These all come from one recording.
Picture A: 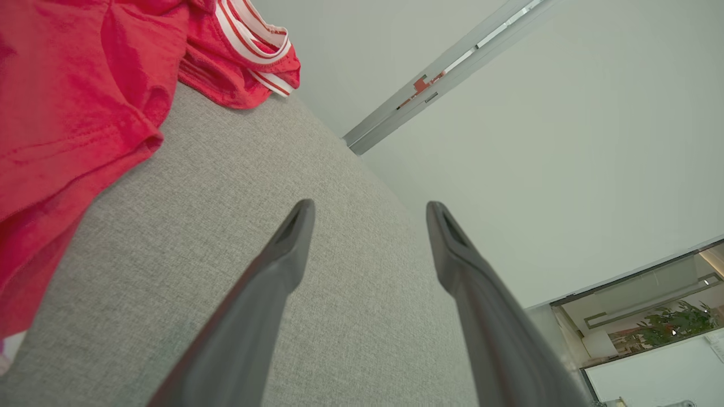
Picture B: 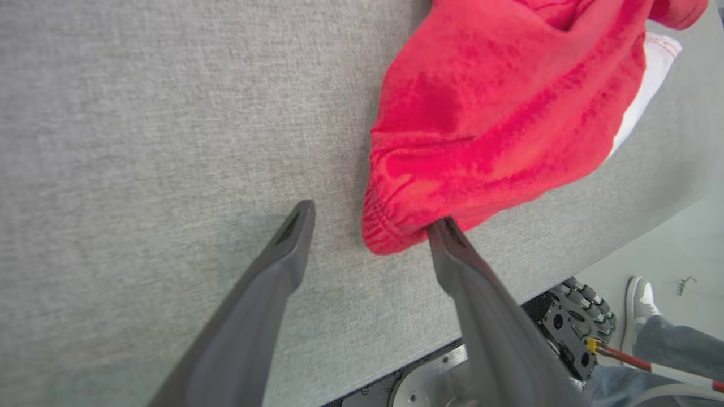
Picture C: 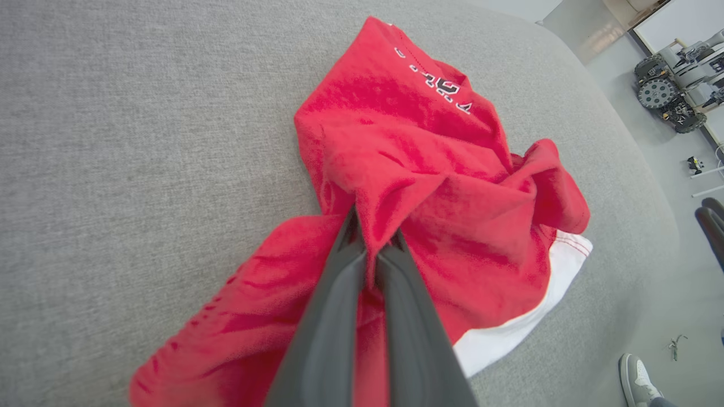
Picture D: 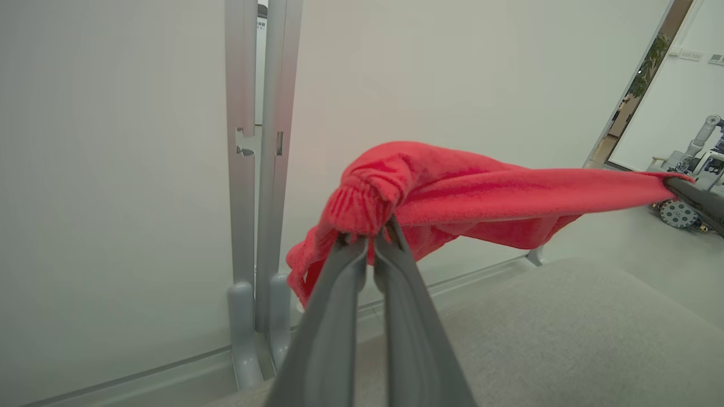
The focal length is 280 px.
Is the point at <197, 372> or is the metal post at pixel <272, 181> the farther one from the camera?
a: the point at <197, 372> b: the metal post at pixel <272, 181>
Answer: a
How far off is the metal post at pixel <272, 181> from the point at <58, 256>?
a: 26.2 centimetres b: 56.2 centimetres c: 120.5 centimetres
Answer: a
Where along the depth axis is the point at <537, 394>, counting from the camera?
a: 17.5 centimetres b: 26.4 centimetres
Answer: b
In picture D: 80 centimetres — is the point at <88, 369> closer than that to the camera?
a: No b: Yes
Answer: b
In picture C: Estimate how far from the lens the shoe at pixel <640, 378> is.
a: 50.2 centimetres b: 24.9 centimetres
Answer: b
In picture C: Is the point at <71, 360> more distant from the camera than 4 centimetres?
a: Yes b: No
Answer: a
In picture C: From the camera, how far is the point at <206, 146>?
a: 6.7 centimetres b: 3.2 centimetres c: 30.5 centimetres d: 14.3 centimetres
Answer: d
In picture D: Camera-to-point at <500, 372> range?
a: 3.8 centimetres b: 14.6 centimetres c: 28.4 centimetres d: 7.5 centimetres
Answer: c
